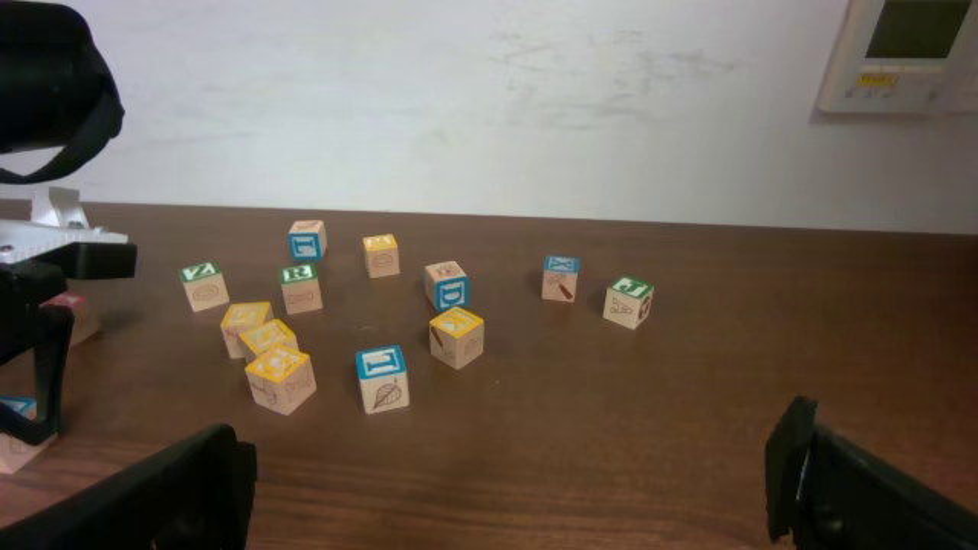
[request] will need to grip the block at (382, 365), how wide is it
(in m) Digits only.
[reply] 0.029
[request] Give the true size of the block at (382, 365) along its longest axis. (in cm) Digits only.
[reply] 4.1
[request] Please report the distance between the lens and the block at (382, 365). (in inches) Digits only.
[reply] 12.9
